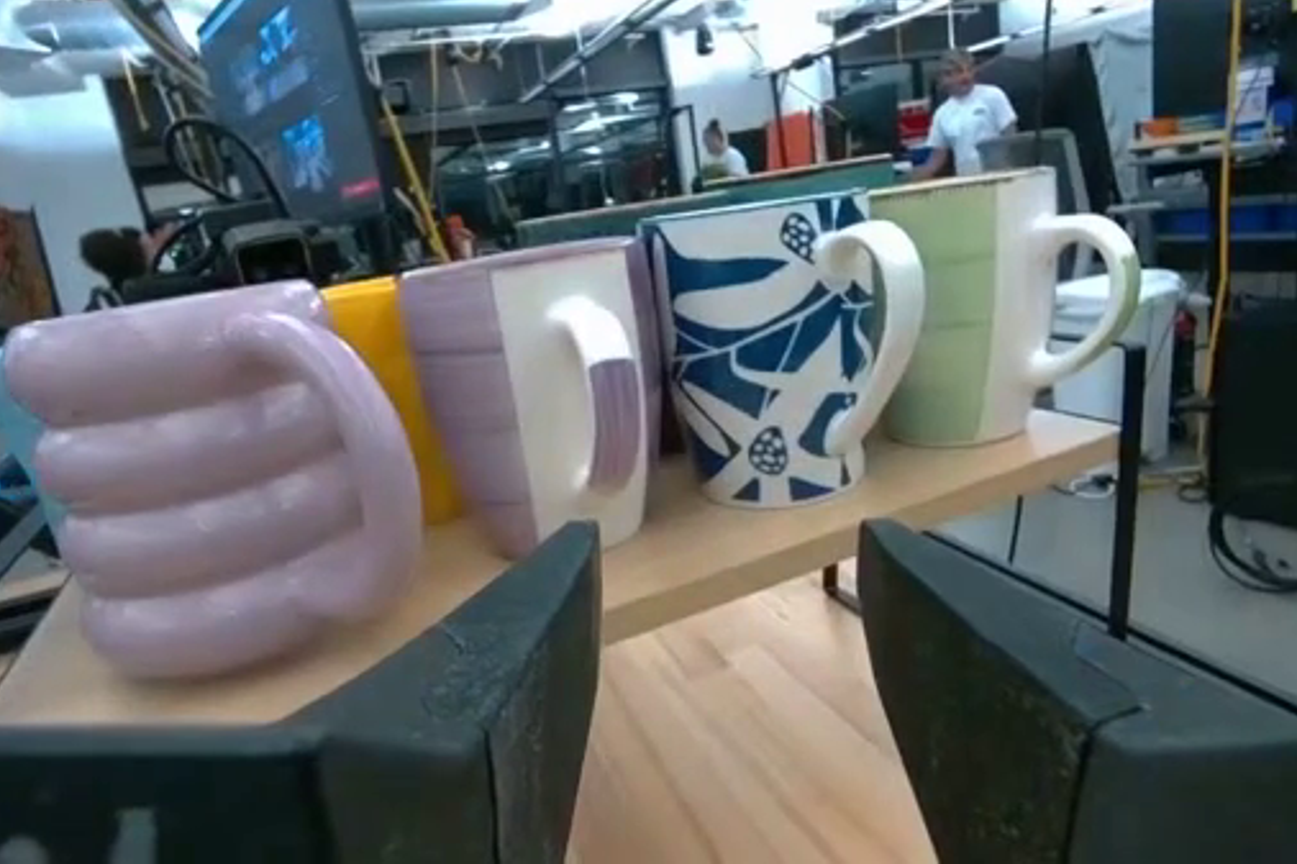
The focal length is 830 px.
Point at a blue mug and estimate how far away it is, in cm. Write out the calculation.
Pixel: (783, 378)
Edge pixels: (773, 204), (822, 497)
Size in the image = √((822 − 773)² + (497 − 204)²) = 297 px
Real size ≈ 10.6 cm
Distance from the camera = focal length × real size / size in the image = 830 × 10.6 / 297 = 29.6 cm
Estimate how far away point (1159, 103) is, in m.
2.544
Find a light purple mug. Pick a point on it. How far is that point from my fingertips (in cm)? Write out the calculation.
Where the fingertips would meet: pixel (742, 546), depth ≈ 10.9 cm
Light purple mug: pixel (224, 462), depth ≈ 22.0 cm
Forward = object depth − fingertip depth = 22.0 − 10.9 = 11.1 cm
Right of the fingertips ≈ -12.8 cm
Down from the fingertips ≈ -0.3 cm
Total distance = √(forward² + right² + down²) = √(11.1² + (-12.8)² + (-0.3)²) = 16.9 cm
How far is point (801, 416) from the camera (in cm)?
28.8
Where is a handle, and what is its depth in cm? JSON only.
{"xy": [875, 237], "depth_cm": 25.2}
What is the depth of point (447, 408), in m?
0.282
